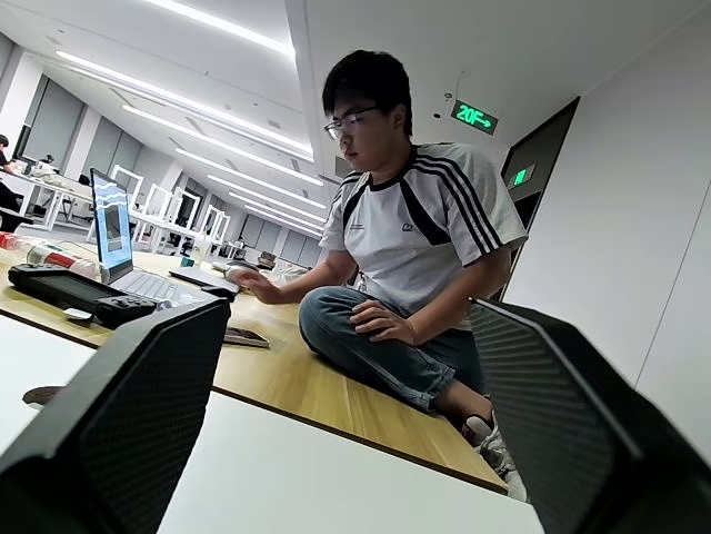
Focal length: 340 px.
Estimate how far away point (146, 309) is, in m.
0.564
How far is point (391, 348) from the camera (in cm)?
72.8
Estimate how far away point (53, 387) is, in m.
0.312
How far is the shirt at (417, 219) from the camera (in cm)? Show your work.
True size ≈ 42.0 cm
Endpoints: (355, 260), (494, 170)
Size in pixels = √((494 - 355)² + (260 - 170)²) = 166 px
Depth = focal length × true size / size in pixels = 340 × 42.0 / 166 = 86.0 cm
